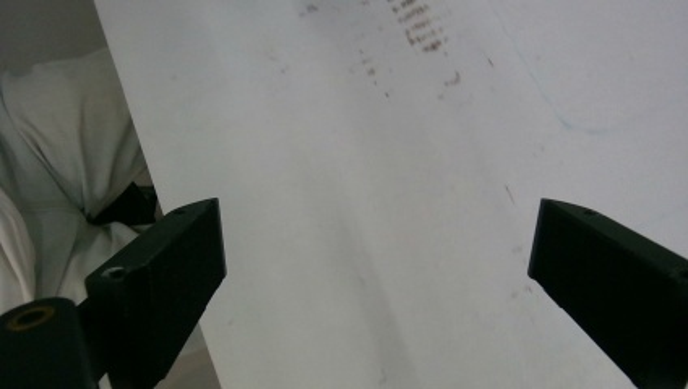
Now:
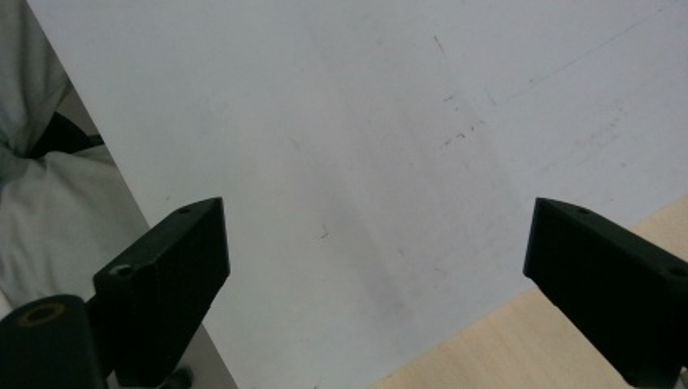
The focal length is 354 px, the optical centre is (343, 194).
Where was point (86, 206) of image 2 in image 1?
hidden
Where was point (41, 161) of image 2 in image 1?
[107, 229]
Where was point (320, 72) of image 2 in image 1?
[403, 212]
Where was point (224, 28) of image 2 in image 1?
[317, 160]
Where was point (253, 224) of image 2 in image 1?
[321, 359]
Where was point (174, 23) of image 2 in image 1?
[272, 150]
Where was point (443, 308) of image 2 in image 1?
out of view
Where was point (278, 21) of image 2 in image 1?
[368, 159]
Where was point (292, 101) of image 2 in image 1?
[374, 237]
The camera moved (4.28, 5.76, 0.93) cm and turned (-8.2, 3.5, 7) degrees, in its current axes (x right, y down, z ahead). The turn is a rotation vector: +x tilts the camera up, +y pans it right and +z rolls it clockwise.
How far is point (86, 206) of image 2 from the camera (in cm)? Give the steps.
Same point in image 1: hidden, so can't triangulate
Depth by eye ≈ 34.8 cm
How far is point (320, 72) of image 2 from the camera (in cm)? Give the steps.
Same point in image 1: (403, 212)
Lens distortion: small
Without the rotation = (403, 212) rotated by (8.2, -3.5, -7) degrees = (380, 155)
Parallax in y = 155 − 72 = 83 px
Pixels from centre = 155 − 194 = -39 px
Depth = (focal length × move down − pixels from centre × move ahead) / parallax = (354 × 5.76 − (-39) × 0.93) / 83 = (2039.04 − (-36.27)) / 83 = 2075.31 / 83 = 25.0 cm
